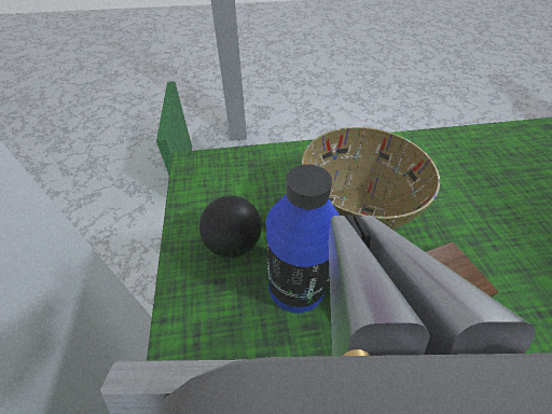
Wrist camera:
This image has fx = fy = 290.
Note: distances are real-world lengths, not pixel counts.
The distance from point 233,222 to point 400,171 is 216 millimetres.
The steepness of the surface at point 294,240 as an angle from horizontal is 61°.
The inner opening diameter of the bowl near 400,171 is 140 millimetres.
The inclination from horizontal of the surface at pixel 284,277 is 90°.
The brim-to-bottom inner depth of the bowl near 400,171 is 70 millimetres.
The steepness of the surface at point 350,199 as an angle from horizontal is 0°.
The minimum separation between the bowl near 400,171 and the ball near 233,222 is 57 millimetres.
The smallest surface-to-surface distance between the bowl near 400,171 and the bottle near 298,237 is 25 millimetres.
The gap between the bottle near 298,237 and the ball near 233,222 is 25 millimetres.
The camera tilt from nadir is 41°.
